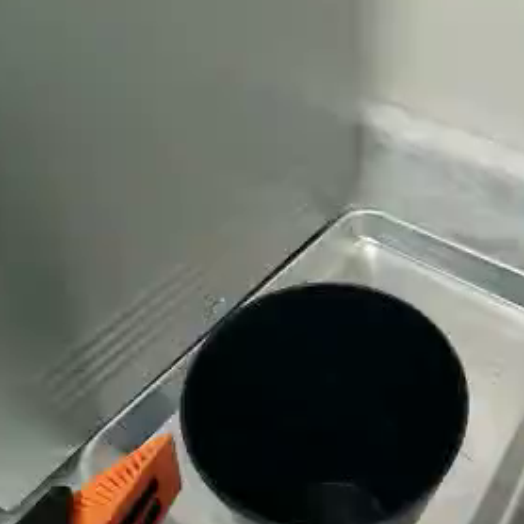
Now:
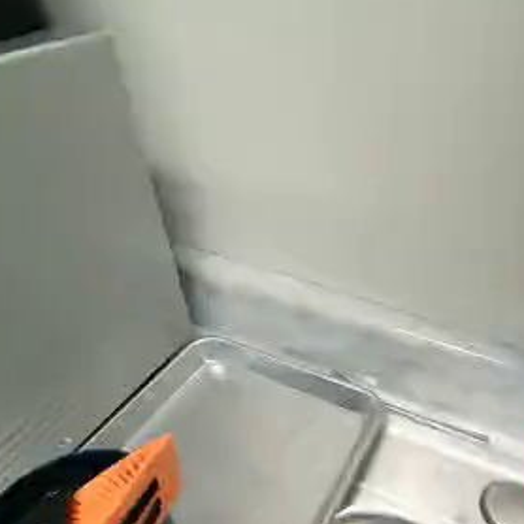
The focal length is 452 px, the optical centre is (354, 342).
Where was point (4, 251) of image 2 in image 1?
[197, 1]
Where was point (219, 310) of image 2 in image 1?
[382, 177]
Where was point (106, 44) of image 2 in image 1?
out of view
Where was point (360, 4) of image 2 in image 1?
out of view
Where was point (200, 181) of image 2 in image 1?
out of view
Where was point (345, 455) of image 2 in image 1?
out of view
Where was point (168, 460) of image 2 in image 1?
moved
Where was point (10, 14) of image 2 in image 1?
out of view
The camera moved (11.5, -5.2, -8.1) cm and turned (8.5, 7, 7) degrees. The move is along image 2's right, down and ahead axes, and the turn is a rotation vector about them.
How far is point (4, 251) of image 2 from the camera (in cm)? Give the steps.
Match in image 1: (197, 1)
Lens distortion: small
With the camera's turn undone = (197, 1) rotated by (-8.5, -7, -7) degrees = (114, 105)
Parallax in y = 105 - 251 = -146 px
Pixels from centre = 105 - 342 = -237 px
Depth = (focal length * move down - pixels from centre * move ahead) / parallax = (452 * (-5.2) - (-237) * (-8.1)) / (-146) = (-2350.4 - 1919.7) / (-146) = -4270.1 / (-146) = 29.2 cm
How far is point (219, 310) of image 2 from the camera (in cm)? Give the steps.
Match in image 1: (382, 177)
Lens distortion: small
With the camera's turn undone = (382, 177) rotated by (-8.5, -7, -7) degrees = (311, 250)
Parallax in x = 311 - 219 = 92 px
Pixels from centre = 311 - 354 = -43 px
Depth = (focal length * move right - pixels from centre * move ahead) / parallax = (452 * 11.5 - (-43) * (-8.1)) / 92 = (5198 - 348.3) / 92 = 4849.7 / 92 = 52.7 cm
